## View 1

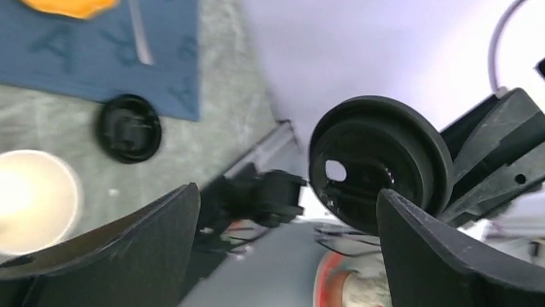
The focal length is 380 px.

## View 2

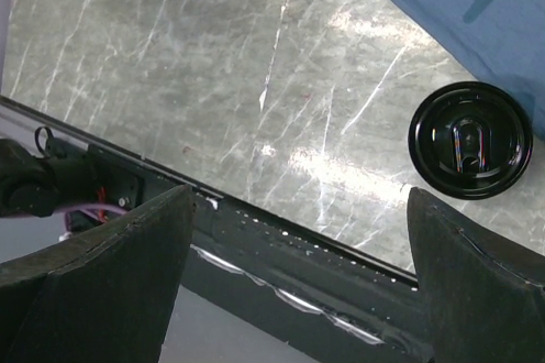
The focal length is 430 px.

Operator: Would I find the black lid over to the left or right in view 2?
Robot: right
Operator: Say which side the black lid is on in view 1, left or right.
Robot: left
